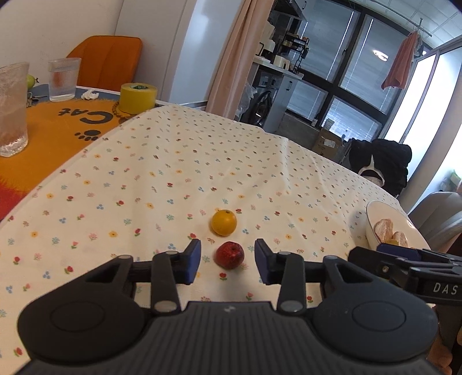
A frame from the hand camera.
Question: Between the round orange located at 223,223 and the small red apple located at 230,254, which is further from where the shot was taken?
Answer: the round orange

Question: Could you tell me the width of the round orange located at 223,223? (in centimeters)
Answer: The round orange located at 223,223: about 2.5 centimeters.

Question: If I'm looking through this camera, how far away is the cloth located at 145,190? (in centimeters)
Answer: Estimated at 20.5 centimeters.

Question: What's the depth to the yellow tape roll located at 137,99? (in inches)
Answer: About 14.4 inches from the camera.

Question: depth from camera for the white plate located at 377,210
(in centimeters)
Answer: The camera is 31.4 centimeters from the white plate located at 377,210.

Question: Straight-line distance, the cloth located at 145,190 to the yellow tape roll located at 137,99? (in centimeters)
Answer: Looks like 25.9 centimeters.

